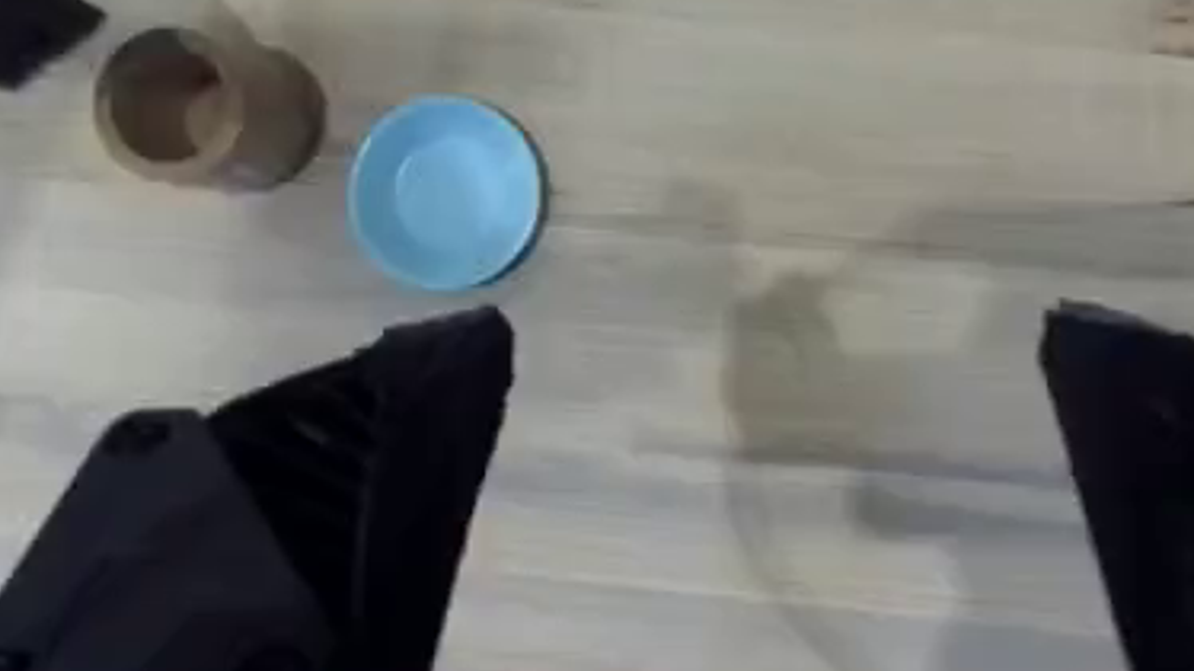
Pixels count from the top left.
Operator: Does the tan cup at (212, 107) measure less than 4 in from side to side?
(A) No
(B) Yes
Robot: (B) Yes
Operator: In this picture, how far from the camera is the tan cup at (212, 107)?
(A) 18.5 in
(B) 38.8 in
Robot: (A) 18.5 in
